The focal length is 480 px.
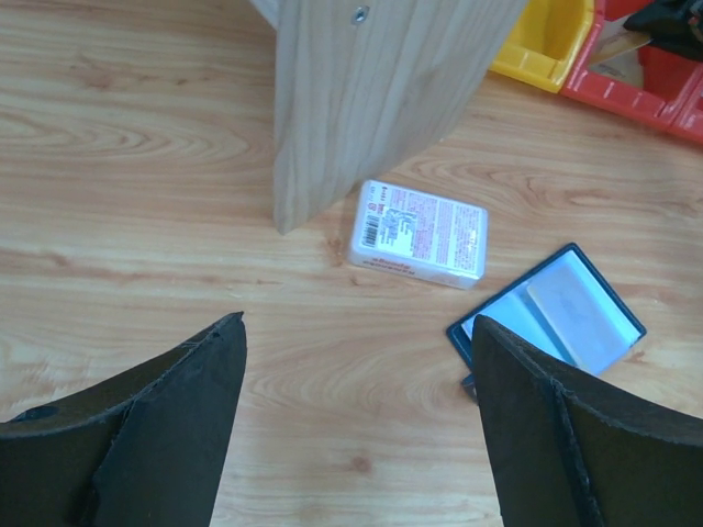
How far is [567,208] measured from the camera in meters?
0.454

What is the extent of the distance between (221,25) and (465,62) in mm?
258

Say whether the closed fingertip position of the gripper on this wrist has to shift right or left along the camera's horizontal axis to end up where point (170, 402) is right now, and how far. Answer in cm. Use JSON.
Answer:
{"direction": "left", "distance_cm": 3.6}

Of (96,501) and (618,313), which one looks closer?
(96,501)

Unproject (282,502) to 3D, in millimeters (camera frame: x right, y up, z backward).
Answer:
(-47, -165, -326)

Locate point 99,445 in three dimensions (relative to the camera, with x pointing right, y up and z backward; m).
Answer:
(-0.035, -0.025, -0.065)

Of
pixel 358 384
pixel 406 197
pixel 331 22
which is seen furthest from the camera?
pixel 406 197

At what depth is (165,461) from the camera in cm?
8.8

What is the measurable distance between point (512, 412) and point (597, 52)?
49.2 cm

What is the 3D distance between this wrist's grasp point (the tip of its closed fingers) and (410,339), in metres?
0.242

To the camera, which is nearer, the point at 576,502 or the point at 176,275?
the point at 576,502

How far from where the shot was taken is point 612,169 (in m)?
0.481

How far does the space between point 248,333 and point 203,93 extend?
225 millimetres

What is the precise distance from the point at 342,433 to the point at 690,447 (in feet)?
1.047

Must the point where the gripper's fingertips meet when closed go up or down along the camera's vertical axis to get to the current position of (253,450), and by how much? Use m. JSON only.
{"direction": "down", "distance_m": 0.114}

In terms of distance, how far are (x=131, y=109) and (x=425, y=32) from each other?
27.6 cm

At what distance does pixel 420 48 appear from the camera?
27.9 centimetres

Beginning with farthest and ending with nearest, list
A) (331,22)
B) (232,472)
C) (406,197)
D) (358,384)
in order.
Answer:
(406,197), (358,384), (232,472), (331,22)

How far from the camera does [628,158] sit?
48.9cm

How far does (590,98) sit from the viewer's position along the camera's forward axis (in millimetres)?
470

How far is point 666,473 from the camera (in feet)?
0.178

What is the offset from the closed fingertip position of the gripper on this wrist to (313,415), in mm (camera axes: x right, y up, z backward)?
(-30, -93, -201)

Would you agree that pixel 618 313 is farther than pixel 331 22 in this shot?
Yes

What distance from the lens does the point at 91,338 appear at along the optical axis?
0.344 metres

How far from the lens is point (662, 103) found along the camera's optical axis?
46.8 cm

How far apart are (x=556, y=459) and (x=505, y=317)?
0.323 m

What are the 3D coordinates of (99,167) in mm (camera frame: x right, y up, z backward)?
(-206, 79, -392)
